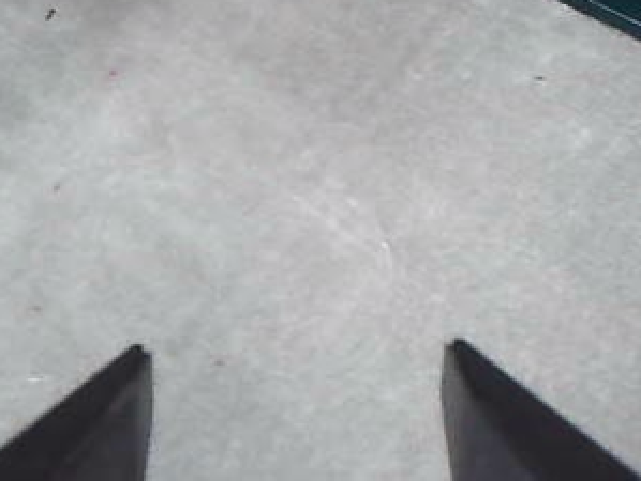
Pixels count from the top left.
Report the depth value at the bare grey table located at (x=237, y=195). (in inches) 13.0 in
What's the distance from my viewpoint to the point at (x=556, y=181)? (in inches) 12.0 in
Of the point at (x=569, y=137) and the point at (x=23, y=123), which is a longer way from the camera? the point at (x=23, y=123)
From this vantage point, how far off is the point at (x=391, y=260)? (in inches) 12.2 in
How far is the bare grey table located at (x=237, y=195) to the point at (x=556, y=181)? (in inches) 4.3 in
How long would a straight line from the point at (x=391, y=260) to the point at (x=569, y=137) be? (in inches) 2.8 in
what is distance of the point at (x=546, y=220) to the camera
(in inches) 11.9 in
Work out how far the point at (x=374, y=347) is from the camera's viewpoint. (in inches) 12.0 in
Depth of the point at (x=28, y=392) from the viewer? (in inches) 13.0 in
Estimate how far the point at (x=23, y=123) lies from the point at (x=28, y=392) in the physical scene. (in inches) 4.1 in
